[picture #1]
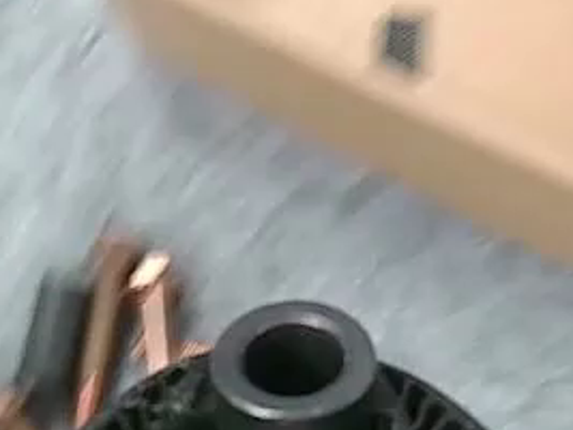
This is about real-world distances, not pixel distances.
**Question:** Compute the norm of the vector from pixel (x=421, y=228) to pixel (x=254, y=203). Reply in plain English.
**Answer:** approx 57 millimeters

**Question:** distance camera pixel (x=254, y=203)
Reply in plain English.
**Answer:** 329 millimeters, roughly.

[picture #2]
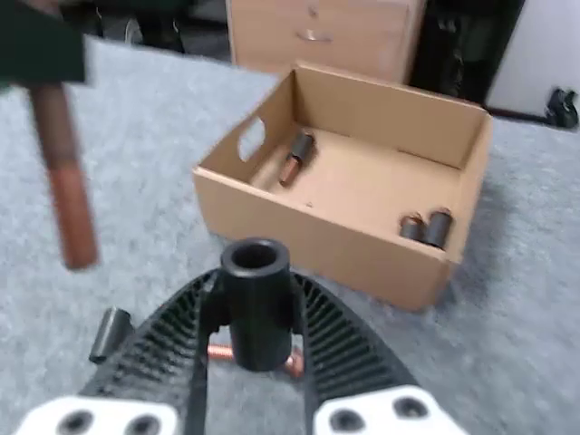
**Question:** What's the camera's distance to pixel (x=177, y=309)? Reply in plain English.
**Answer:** About 105 millimeters from the camera.

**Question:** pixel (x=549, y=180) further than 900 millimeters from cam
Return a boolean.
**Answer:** False

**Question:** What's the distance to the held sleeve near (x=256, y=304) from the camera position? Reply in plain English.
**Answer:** Somewhere near 116 millimeters.

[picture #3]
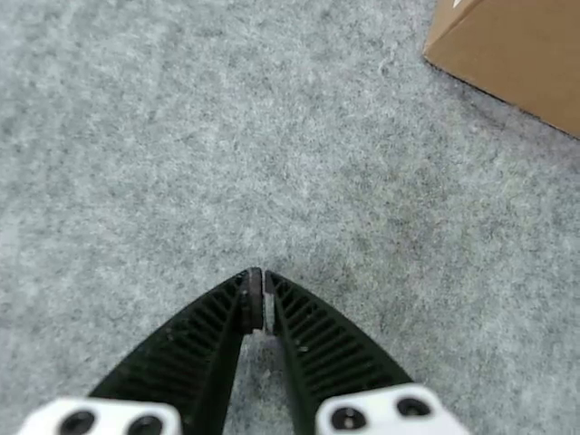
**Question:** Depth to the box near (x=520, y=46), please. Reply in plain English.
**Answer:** It's roughly 158 millimeters from the lens.

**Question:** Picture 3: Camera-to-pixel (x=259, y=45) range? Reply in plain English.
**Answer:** Maybe 161 millimeters.

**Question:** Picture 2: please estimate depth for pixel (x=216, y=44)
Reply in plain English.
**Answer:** 1842 millimeters or so.

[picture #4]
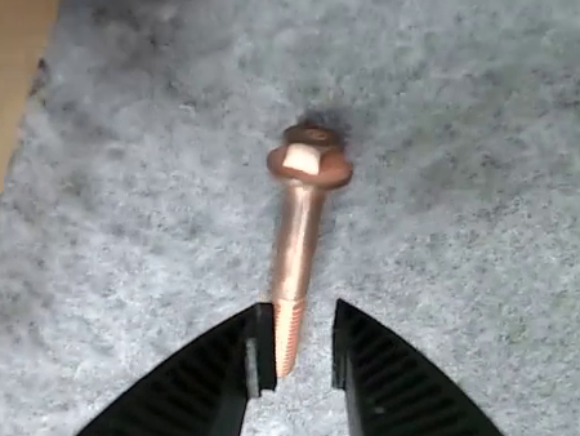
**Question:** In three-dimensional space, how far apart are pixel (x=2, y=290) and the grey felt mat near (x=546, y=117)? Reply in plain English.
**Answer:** It's about 164 millimeters.

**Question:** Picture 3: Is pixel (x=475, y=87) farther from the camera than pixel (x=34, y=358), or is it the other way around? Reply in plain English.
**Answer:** Pixel (x=475, y=87) is deeper.

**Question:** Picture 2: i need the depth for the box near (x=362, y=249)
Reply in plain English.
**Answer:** Maybe 276 millimeters.

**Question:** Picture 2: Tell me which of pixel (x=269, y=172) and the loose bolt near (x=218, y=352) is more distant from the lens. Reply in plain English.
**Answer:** That's pixel (x=269, y=172).

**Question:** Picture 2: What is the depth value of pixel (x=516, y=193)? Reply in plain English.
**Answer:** It's 365 millimeters away.

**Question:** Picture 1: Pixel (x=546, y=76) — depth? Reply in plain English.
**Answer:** Maybe 335 millimeters.

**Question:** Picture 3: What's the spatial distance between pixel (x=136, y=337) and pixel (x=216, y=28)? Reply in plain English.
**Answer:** Straight line: 116 millimeters.

